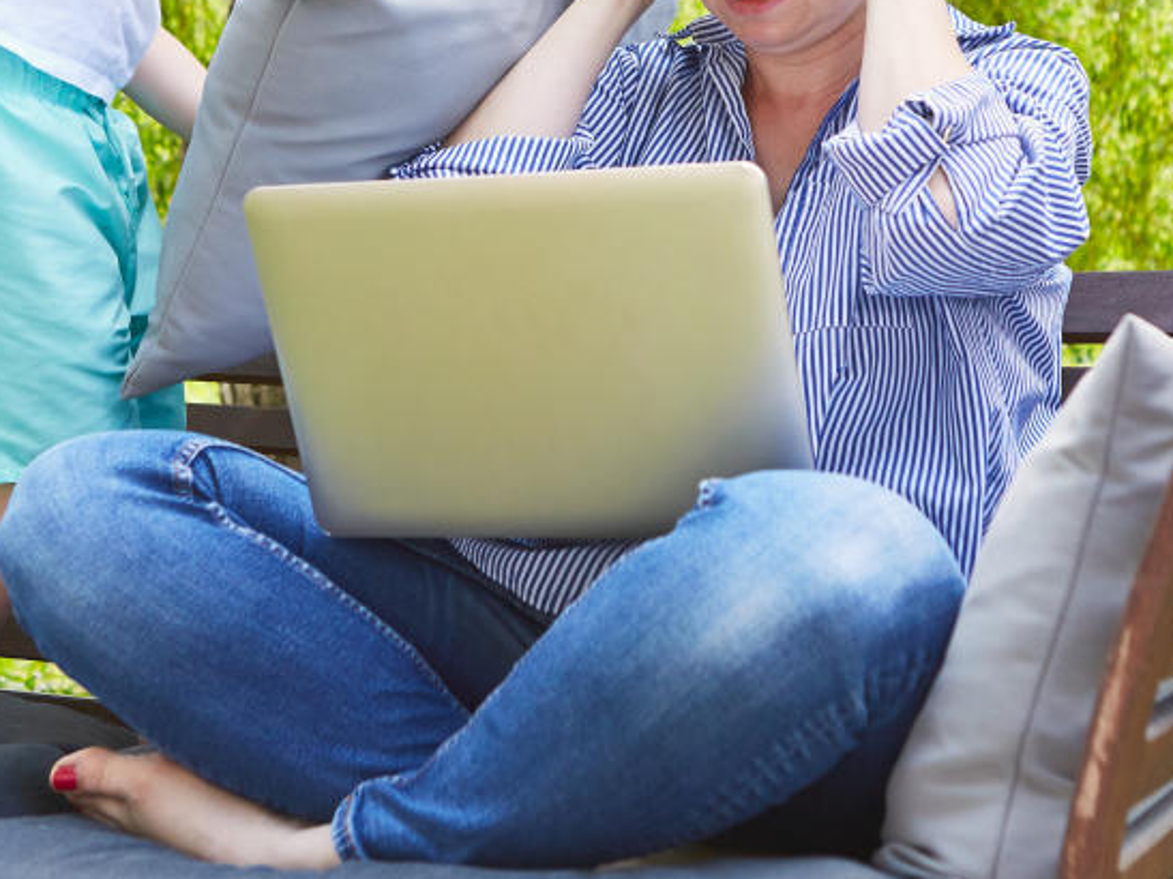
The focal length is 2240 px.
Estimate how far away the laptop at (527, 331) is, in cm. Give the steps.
Opposite edges: (277, 356), (794, 356)
True span ≈ 33.7 cm
Span in the image = 794 − 277 = 517 px
Depth = focal length × true span / span in the image = 2240 × 33.7 / 517 = 146.0 cm
